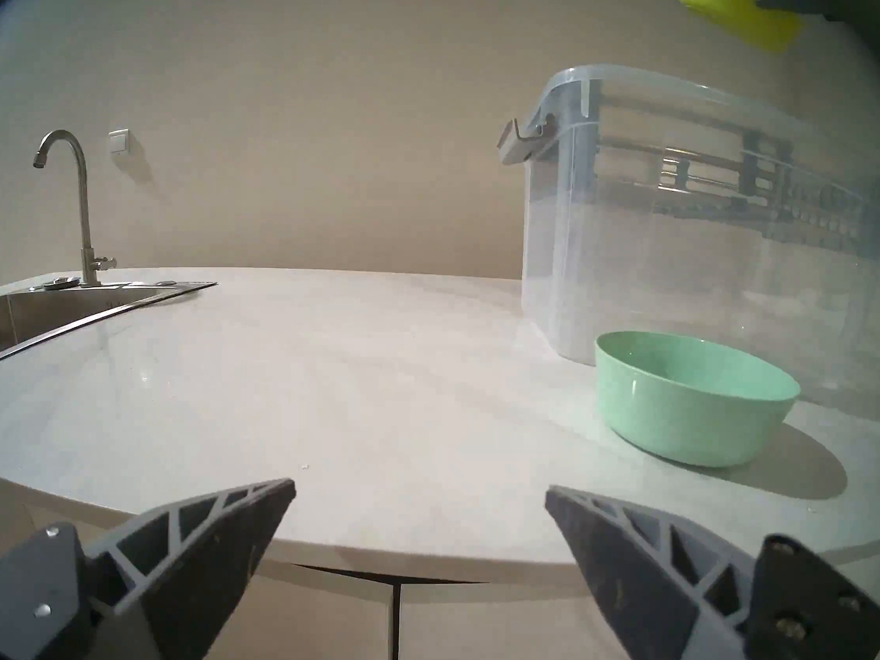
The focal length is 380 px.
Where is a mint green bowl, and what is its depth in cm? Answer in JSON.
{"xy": [696, 402], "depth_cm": 16.4}
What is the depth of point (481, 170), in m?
1.052
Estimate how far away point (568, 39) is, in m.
0.898
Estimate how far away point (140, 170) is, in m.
1.054
